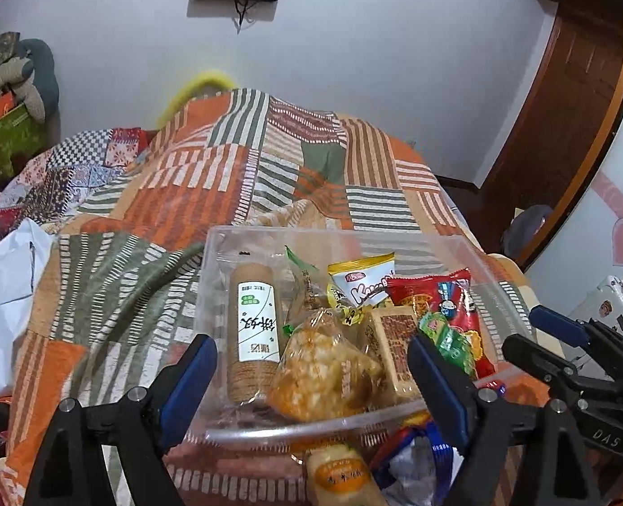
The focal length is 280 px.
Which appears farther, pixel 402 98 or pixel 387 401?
pixel 402 98

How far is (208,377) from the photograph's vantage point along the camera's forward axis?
9.6 centimetres

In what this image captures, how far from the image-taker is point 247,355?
149 mm

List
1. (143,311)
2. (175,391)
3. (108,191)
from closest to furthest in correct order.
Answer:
(175,391) → (143,311) → (108,191)

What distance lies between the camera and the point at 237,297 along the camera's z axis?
0.587 feet

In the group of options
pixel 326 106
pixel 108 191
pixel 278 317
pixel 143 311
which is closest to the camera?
pixel 278 317

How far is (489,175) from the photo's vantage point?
1.870m

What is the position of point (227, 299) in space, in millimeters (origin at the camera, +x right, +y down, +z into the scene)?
(-57, 32, 181)

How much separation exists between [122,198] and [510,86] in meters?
2.354

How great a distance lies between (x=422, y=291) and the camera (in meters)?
0.229

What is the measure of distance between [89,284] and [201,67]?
4.206 feet

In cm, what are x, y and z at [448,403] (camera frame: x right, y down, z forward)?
(4.3, 4.7, 6.9)

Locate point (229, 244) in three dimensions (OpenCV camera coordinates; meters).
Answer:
(-0.064, -0.007, 0.210)

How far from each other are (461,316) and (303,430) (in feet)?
0.577

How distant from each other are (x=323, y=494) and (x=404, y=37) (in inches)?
67.61

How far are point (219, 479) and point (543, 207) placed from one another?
76.65 inches

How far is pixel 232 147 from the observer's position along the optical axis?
1.412ft

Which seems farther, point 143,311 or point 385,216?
point 385,216

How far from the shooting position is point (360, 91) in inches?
52.39

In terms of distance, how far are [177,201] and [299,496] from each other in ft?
1.209

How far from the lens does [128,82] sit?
0.936 metres

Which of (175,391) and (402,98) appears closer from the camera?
(175,391)

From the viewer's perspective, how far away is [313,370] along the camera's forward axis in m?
0.123
